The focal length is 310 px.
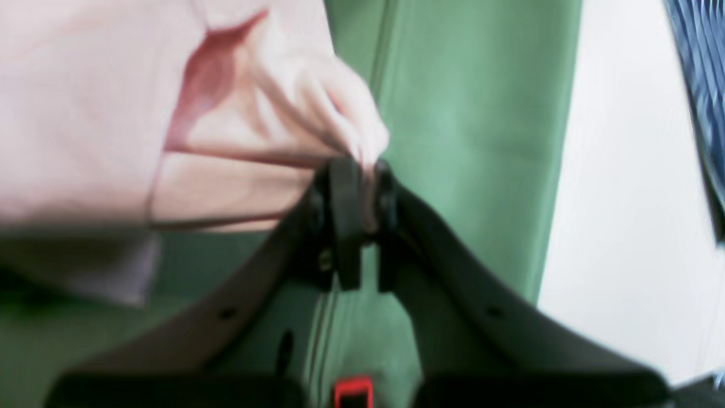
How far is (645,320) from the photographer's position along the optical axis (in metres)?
0.32

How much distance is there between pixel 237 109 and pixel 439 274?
0.11 meters

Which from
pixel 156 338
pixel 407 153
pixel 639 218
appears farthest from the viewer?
pixel 639 218

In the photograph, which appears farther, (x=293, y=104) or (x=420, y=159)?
(x=420, y=159)

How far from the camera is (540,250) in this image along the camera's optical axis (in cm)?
27.3

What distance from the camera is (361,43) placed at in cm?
21.7

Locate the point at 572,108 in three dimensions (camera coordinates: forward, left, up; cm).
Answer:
(27.1, -18.2, 8.4)

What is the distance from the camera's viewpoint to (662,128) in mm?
307

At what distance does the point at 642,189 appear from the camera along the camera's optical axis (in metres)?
0.31

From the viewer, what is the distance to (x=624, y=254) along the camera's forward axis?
306 millimetres

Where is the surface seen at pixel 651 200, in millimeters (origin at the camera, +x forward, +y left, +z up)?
(311, -291, 3)

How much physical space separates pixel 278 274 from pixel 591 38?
1.114 ft

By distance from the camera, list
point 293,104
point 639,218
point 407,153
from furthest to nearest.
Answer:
point 639,218
point 407,153
point 293,104

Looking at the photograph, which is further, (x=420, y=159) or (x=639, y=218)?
(x=639, y=218)

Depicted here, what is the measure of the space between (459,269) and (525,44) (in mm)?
257

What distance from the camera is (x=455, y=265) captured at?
70 mm

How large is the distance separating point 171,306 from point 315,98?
14.1cm

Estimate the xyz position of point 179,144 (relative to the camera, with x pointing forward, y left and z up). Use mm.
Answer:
(133, 77, 25)

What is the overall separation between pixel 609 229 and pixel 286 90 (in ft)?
1.06

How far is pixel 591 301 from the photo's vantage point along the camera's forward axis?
29.8 centimetres

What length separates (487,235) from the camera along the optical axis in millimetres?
255

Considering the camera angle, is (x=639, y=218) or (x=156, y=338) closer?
(x=156, y=338)

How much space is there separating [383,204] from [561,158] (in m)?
0.25
